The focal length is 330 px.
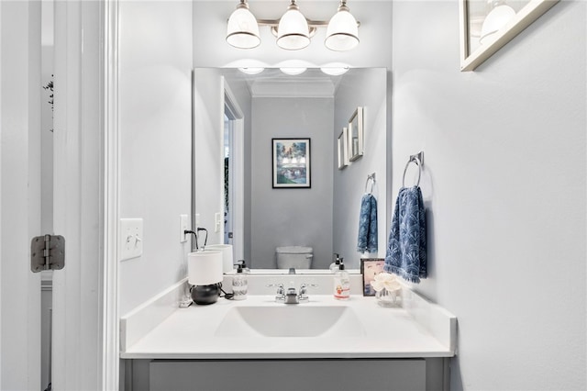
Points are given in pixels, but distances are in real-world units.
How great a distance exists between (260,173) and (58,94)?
937 millimetres

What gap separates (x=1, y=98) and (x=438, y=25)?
1256mm

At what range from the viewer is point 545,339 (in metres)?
0.60

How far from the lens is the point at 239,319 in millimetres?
1363

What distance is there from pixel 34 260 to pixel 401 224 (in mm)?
1120

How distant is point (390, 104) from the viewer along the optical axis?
5.33 feet

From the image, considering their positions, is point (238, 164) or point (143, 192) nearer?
point (143, 192)

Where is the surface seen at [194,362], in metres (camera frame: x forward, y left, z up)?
(0.97, 0.29, -0.49)

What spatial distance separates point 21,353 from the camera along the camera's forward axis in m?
0.82

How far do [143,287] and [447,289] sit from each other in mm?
971

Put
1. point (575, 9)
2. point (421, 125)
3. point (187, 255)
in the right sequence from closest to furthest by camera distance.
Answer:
point (575, 9), point (421, 125), point (187, 255)

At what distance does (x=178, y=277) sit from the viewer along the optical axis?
1404 millimetres

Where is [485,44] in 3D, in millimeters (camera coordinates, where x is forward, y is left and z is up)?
(773, -449, 352)

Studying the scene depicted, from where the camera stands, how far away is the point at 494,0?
0.74 m

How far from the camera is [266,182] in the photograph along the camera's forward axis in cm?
167

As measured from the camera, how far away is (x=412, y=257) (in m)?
1.13

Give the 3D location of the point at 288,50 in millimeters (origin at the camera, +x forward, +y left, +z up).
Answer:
(1646, 25, 718)

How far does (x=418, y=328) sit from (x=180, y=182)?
3.62ft

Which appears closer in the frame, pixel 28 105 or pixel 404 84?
pixel 28 105

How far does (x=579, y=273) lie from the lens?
534 millimetres

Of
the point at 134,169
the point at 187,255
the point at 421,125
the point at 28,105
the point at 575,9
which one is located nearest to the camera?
the point at 575,9

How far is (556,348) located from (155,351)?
96cm

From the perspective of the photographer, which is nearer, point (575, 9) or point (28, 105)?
point (575, 9)
